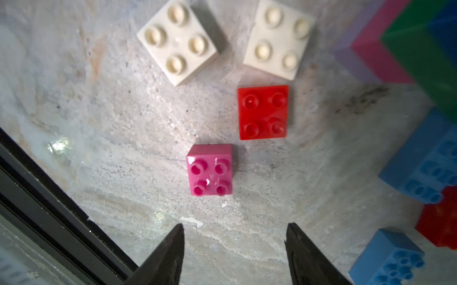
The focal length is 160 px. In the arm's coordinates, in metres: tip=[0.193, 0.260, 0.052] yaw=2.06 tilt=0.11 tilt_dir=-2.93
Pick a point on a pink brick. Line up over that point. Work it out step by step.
Pink brick: pixel (210, 170)
Spot straight below the gripper: (232, 181)
Error right in the picture ≈ -0.016 m
Error up in the picture ≈ 0.022 m
Picture right, in the arm's axes = (cos(yaw), sin(yaw)) = (cos(2.06), sin(2.06)) = (-0.470, 0.883)
Picture up, in the arm's axes = (-sin(yaw), cos(yaw)) = (-0.883, -0.470)
Move = error right × picture right + error up × picture up = -0.016 × (-0.470, 0.883) + 0.022 × (-0.883, -0.470) = (-0.012, -0.024) m
New position = tip + move = (0.193, 0.260) + (-0.012, -0.024) = (0.181, 0.236) m
Length of the move = √((-0.012)² + (-0.024)²) = 0.027 m
Lined up before the move (within 0.02 m)? 0.027 ≥ 0.02, so no
